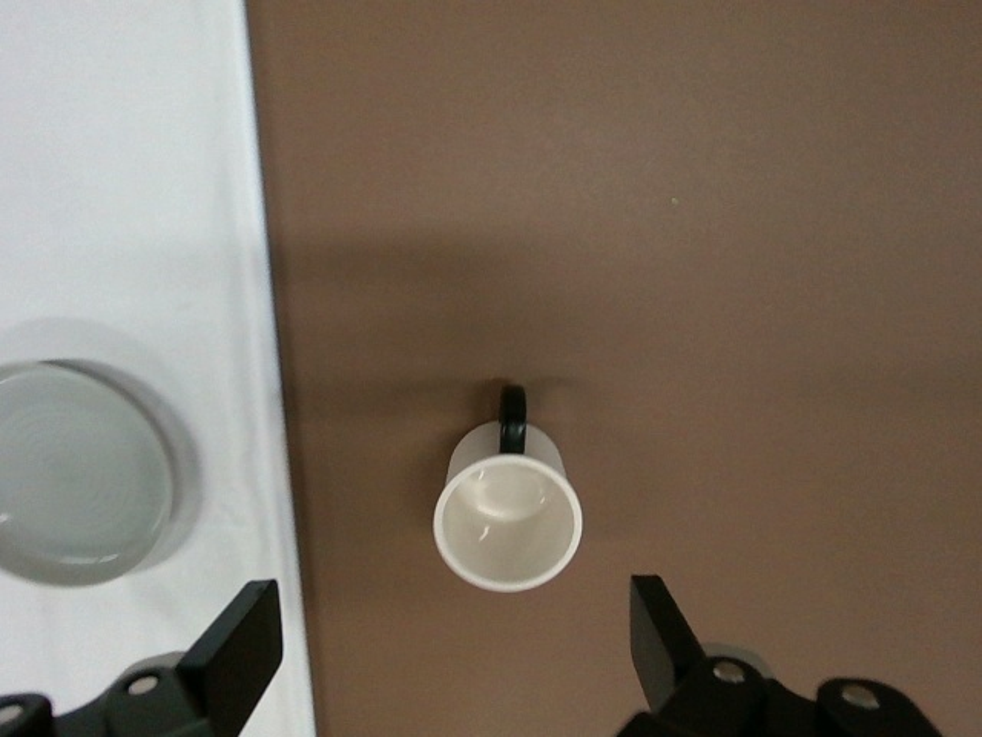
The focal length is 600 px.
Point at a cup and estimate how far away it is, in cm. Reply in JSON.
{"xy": [510, 515], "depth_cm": 46.1}
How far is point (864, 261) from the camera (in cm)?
41.2
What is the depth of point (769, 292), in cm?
41.8
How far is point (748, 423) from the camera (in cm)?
44.3
